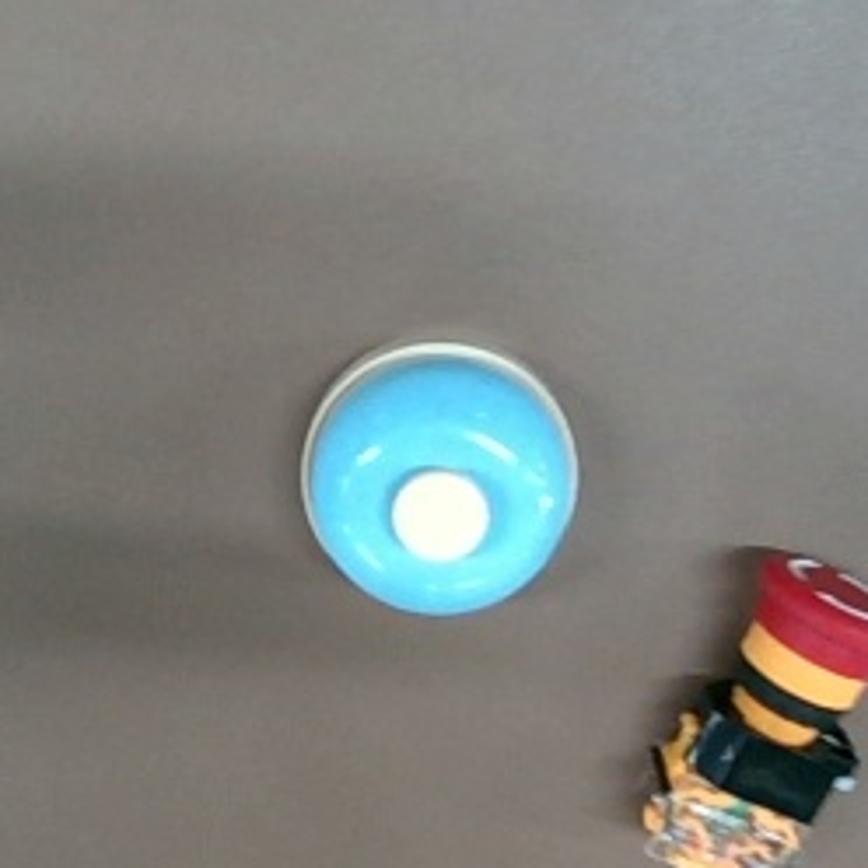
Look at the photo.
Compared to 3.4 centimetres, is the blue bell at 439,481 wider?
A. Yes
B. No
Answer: A. Yes
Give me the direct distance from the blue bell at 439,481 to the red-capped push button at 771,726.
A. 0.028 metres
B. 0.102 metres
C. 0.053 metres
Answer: B. 0.102 metres
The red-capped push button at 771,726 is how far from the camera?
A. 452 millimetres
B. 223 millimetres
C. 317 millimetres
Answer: C. 317 millimetres
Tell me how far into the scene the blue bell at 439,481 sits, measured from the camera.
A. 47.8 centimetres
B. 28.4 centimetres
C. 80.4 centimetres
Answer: B. 28.4 centimetres
